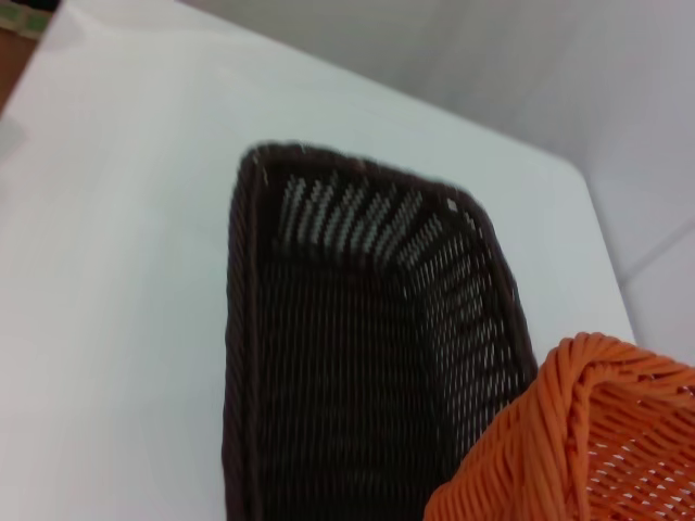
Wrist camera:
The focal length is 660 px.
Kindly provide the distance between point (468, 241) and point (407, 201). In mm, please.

56 millimeters.

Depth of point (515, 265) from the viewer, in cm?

64.9 centimeters.

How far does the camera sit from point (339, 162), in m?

0.472 meters.

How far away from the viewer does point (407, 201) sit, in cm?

50.4 centimeters.

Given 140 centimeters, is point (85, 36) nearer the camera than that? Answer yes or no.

Yes.

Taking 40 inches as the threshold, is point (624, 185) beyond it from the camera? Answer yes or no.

No.

